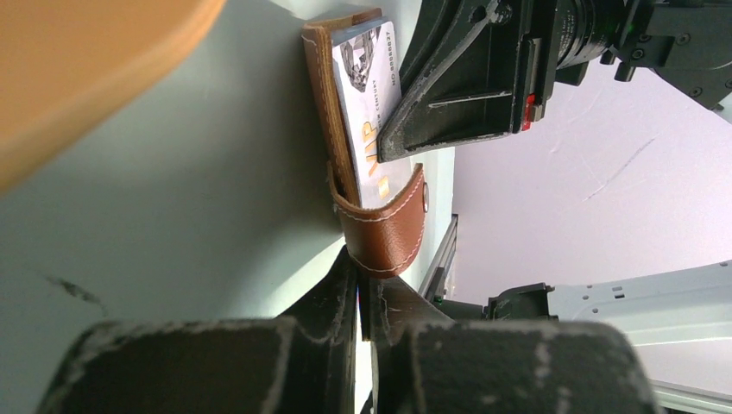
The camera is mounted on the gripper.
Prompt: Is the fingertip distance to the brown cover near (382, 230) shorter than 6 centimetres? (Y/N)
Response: Y.

